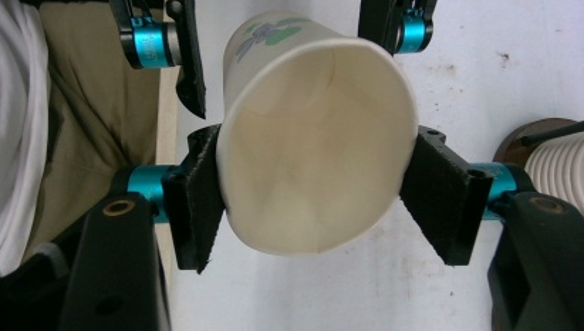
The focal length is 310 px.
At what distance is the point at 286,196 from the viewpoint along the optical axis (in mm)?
113

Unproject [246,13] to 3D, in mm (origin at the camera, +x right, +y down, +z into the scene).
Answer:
(-35, -115, 232)

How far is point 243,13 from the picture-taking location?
23.2cm

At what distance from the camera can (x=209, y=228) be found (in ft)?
0.283

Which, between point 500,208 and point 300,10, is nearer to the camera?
point 500,208

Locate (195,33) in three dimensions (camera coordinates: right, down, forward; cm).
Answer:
(-3.5, -4.8, 11.1)

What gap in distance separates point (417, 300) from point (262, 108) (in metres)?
0.175

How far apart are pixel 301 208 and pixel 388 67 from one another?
55mm

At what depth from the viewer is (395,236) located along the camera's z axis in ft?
0.732

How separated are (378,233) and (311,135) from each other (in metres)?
0.117

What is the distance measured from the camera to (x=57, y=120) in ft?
0.897

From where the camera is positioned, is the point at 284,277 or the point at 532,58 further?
the point at 532,58

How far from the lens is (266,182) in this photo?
11.4 cm

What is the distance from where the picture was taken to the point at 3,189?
24.6cm

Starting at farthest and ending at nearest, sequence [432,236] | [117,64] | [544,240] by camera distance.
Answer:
[117,64] → [432,236] → [544,240]

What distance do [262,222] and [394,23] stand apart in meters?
0.091

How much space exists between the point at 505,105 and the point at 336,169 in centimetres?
20.5

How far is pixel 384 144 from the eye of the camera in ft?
0.341

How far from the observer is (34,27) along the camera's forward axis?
280 mm

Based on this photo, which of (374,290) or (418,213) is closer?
(418,213)

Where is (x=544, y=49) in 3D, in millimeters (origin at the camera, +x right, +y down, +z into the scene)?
(210, -97, 257)

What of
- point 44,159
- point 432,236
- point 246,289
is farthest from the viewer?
point 44,159

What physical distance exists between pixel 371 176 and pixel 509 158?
182 mm
